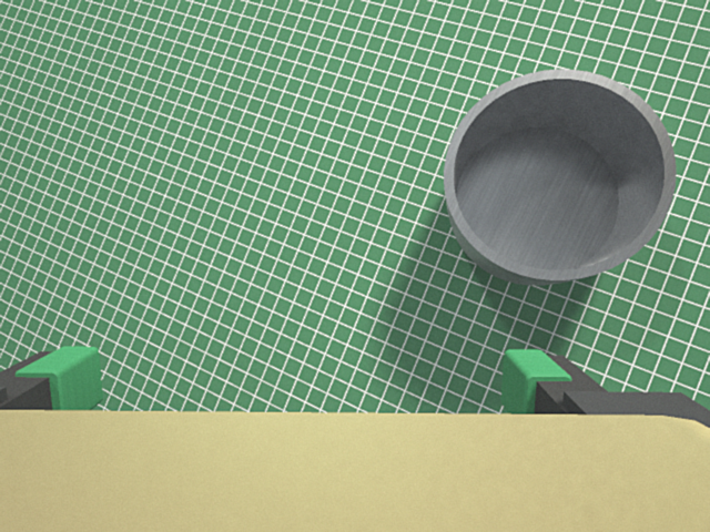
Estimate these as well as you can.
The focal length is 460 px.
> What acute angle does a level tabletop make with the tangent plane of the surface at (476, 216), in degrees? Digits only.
0
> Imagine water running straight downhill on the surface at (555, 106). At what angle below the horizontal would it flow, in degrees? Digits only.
88
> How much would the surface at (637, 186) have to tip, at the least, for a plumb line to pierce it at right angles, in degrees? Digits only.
88
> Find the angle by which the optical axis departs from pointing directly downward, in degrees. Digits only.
14
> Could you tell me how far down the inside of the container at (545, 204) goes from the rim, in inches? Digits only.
1.6
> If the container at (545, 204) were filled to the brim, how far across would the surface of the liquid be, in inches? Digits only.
2.8
